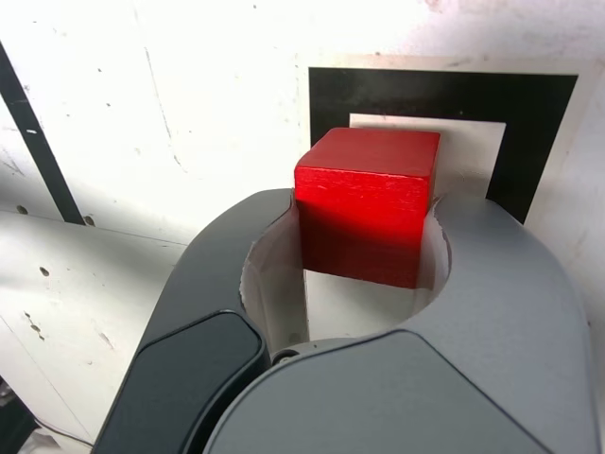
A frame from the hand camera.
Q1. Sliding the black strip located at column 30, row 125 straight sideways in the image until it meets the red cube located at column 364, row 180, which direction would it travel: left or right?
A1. Right.

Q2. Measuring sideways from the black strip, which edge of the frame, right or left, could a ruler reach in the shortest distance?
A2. Left.

